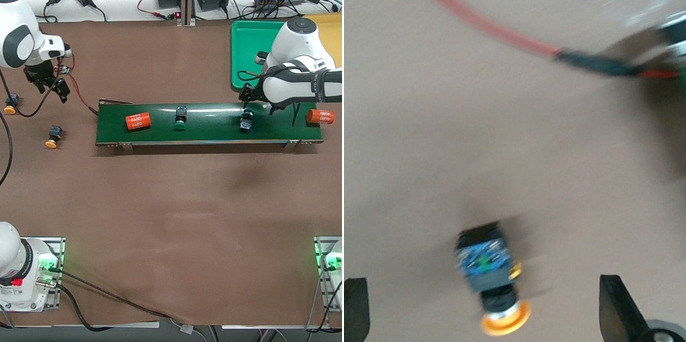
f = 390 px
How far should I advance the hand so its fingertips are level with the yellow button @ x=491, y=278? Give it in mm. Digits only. 119
